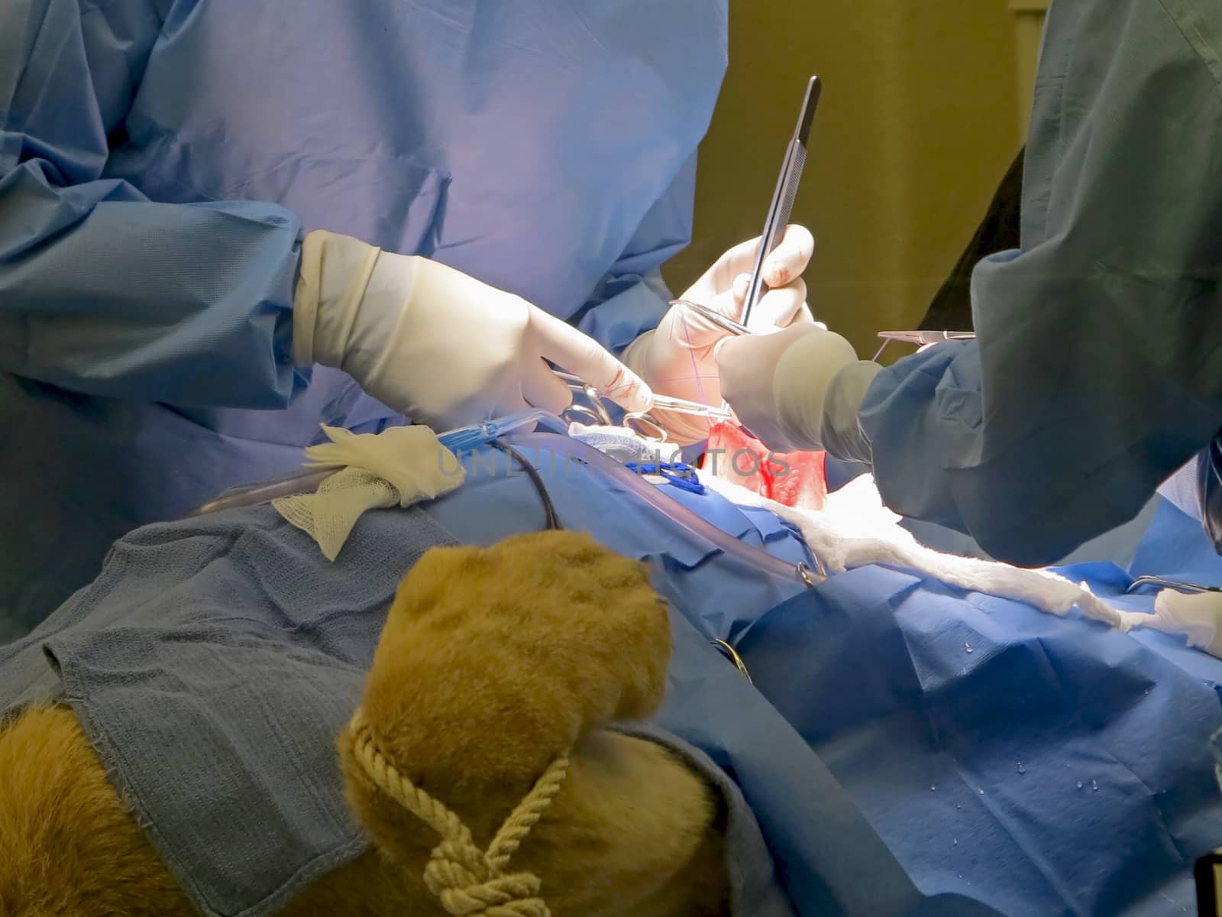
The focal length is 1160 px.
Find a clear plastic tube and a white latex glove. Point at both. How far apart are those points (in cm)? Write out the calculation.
Clear plastic tube: at (674, 509), depth ≈ 66.3 cm
White latex glove: at (440, 338), depth ≈ 71.2 cm
Difference in the image plane ≈ 17.4 cm
Depth difference = 71.2 - 66.3 = 4.9 cm
Distance = sqrt(difference in the image plane^2 + depth difference^2) = sqrt(17.4^2 + 4.9^2) = 18.1 cm
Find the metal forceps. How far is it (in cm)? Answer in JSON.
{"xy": [631, 417], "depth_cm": 80.5}
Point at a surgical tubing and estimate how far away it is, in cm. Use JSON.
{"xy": [319, 476], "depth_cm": 61.4}
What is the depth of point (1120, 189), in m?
0.449
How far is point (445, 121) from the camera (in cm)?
77.3
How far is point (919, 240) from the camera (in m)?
0.809
